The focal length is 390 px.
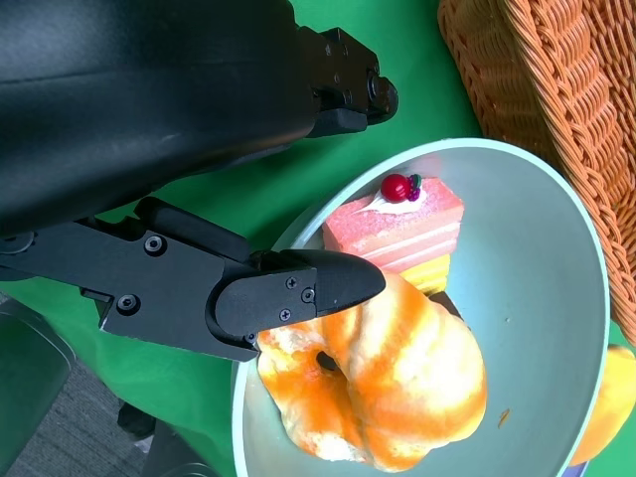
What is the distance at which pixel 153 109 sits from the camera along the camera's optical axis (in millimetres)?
66

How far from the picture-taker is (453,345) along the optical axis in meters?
0.154

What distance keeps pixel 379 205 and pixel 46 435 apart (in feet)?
2.755

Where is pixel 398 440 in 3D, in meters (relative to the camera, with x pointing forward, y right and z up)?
(0.152, 0.029, -0.079)

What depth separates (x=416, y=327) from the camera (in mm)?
150

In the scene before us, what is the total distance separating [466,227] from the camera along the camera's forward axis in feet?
0.748

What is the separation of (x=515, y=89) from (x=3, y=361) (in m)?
0.369

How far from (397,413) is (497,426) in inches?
4.71

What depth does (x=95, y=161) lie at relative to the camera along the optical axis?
64 mm

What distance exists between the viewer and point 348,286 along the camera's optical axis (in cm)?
13.5

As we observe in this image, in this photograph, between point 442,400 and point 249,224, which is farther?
point 249,224

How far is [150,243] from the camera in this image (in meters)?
0.096

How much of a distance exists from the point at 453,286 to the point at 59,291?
217 mm

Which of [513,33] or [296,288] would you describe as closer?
[296,288]

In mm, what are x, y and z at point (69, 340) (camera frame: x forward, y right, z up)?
(185, -123, -48)

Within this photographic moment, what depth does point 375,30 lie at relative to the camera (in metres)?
0.229

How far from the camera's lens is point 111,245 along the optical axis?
8.8cm

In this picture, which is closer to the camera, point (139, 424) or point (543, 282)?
point (543, 282)

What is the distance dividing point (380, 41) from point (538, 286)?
0.565 feet

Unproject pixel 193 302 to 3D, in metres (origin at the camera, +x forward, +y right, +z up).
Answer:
(0.102, -0.034, -0.016)

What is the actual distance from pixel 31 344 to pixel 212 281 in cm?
27.7

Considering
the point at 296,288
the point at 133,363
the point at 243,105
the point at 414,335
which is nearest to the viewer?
the point at 243,105

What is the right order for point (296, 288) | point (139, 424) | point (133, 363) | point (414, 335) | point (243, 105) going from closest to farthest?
point (243, 105)
point (296, 288)
point (414, 335)
point (133, 363)
point (139, 424)
